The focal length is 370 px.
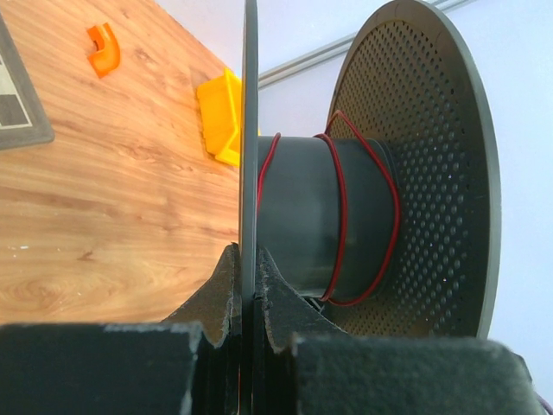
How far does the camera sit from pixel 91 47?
51.3 centimetres

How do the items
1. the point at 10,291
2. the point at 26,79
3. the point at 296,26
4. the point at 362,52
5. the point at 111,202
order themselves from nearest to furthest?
1. the point at 362,52
2. the point at 10,291
3. the point at 26,79
4. the point at 111,202
5. the point at 296,26

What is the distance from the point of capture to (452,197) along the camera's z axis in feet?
0.383

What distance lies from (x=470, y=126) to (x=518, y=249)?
78.8 centimetres

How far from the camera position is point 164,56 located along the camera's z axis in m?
0.690

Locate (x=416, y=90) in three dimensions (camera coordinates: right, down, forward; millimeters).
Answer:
(50, -42, 137)

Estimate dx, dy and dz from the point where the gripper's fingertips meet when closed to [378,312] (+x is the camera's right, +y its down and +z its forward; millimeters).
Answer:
(54, 25, 9)

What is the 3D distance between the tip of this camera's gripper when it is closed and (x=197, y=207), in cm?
53.4

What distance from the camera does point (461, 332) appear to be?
0.109 metres

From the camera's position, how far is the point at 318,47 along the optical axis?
3.142 feet

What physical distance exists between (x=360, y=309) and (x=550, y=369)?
0.773 meters

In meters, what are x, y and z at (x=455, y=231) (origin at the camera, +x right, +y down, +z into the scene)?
(0.053, 0.007, 0.115)

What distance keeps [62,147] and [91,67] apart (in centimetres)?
14.5

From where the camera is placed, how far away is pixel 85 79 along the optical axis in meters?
0.485

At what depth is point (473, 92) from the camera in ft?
0.358

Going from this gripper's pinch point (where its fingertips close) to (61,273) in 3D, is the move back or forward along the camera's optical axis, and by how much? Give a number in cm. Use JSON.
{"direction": "forward", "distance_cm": 23.6}

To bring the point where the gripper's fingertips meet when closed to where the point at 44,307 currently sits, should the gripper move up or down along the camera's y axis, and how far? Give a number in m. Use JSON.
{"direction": "down", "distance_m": 0.082}

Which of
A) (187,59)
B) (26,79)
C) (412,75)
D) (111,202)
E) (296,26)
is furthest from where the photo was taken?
(296,26)

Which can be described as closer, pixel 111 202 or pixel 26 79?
pixel 26 79

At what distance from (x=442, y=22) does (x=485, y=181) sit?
58 millimetres

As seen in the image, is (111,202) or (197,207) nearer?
(111,202)

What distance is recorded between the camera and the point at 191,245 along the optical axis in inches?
24.35

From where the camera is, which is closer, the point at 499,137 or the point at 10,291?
the point at 10,291

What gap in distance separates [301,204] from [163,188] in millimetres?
482

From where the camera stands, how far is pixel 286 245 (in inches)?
5.76

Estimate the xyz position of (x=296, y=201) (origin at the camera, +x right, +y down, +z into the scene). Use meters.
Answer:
(0.008, -0.003, 0.148)

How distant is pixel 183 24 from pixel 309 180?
0.767 metres
